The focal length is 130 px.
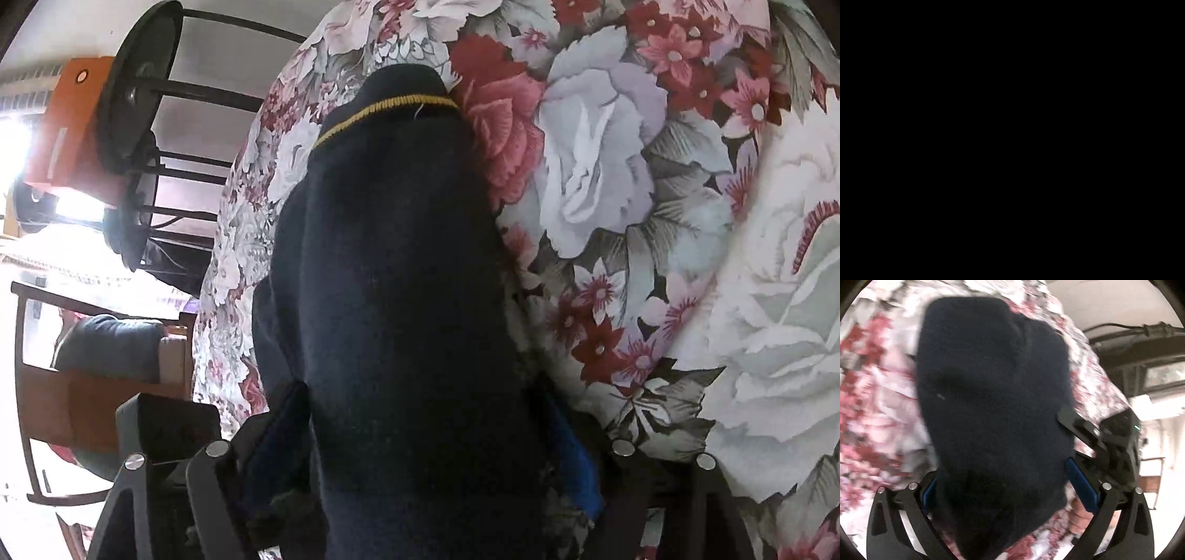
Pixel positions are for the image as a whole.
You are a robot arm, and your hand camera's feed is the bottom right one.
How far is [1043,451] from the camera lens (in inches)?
4.45

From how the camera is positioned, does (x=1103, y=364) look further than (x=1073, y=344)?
Yes

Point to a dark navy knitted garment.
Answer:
[995, 400]

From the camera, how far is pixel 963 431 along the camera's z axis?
0.089m

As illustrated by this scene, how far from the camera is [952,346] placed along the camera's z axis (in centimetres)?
8.1

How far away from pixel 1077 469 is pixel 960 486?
9.0 centimetres

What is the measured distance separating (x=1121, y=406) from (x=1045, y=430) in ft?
2.703

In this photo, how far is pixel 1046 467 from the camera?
112 mm

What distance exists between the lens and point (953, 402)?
0.284ft

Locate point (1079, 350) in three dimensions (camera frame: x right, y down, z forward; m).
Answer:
(0.152, -0.159, 0.234)

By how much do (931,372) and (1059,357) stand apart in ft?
0.426

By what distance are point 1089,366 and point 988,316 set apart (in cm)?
31.0

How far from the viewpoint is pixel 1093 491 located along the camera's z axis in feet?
0.210

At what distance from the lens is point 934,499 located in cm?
6.8

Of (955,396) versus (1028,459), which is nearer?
(955,396)

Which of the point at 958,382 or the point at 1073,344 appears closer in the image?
the point at 958,382

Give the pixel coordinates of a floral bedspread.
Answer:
(878, 400)

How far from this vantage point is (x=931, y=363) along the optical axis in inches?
3.01

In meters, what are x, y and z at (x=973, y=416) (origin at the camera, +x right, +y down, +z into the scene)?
(-0.026, -0.004, 0.092)
